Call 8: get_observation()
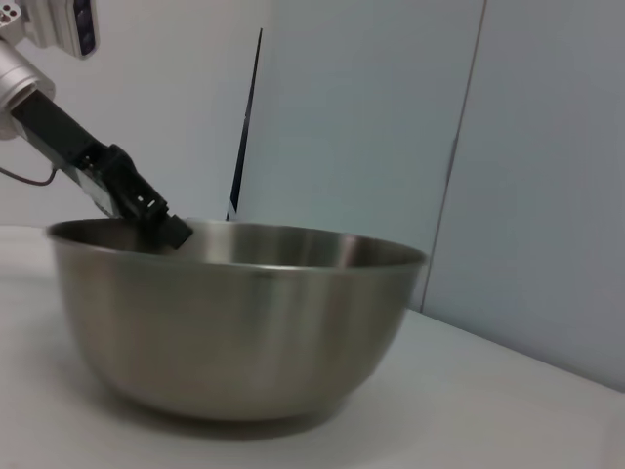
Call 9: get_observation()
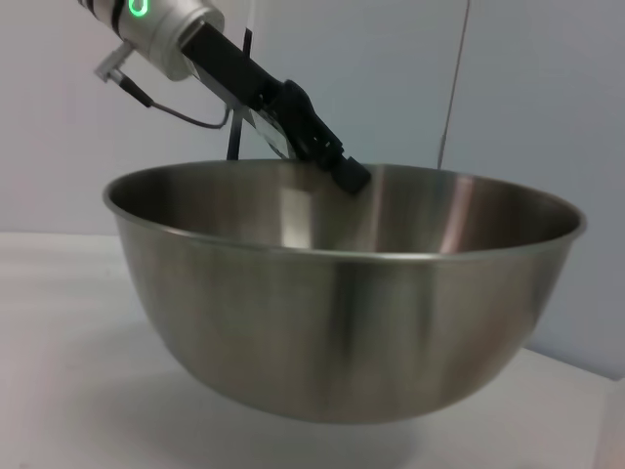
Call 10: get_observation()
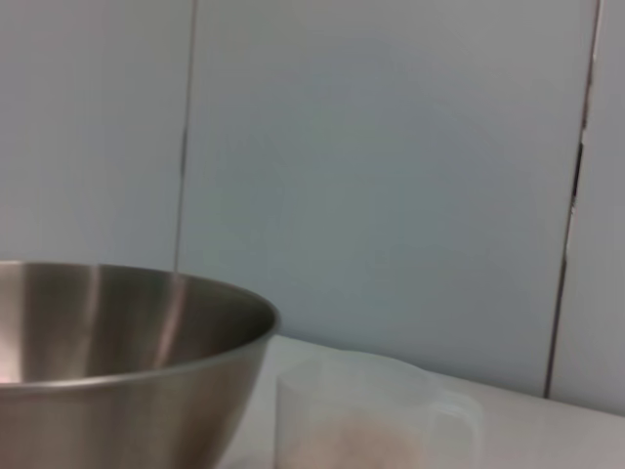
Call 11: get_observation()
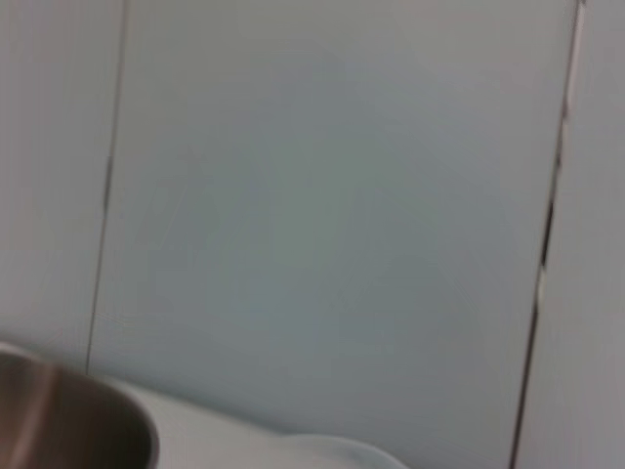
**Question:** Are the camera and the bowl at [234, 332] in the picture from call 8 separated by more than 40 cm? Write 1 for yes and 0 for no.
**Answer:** 0

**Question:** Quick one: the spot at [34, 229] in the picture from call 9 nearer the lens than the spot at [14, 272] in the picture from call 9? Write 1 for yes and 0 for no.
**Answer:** 0

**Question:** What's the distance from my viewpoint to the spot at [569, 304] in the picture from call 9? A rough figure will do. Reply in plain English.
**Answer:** 57 cm from the camera.

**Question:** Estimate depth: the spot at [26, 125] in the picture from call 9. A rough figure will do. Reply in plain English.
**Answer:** The camera is 74 cm from the spot at [26, 125] in the picture from call 9.

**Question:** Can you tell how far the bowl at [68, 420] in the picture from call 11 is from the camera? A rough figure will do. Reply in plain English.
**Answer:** About 27 cm.

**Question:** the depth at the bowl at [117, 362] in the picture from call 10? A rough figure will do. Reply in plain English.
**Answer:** 35 cm.

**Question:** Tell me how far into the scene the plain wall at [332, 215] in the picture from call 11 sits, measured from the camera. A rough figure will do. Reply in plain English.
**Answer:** Estimated at 49 cm.

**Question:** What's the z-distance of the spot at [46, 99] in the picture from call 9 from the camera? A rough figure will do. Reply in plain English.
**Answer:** Maybe 75 cm.

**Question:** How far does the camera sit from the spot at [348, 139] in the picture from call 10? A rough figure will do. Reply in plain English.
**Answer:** 57 cm from the camera.

